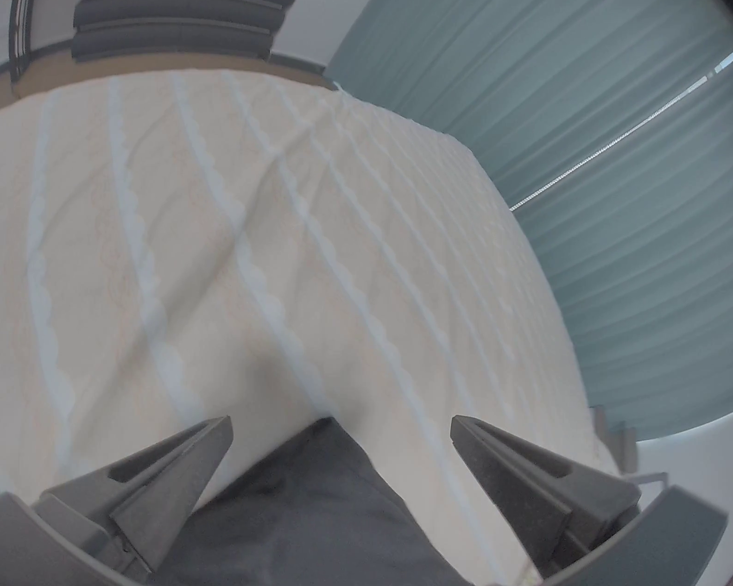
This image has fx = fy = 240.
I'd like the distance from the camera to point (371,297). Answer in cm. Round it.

23 cm.

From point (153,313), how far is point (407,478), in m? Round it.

0.23 m.

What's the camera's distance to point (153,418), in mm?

94 mm.

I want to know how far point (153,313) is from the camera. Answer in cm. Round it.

11 cm.

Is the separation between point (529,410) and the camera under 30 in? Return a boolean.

True

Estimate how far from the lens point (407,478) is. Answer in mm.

177 mm.

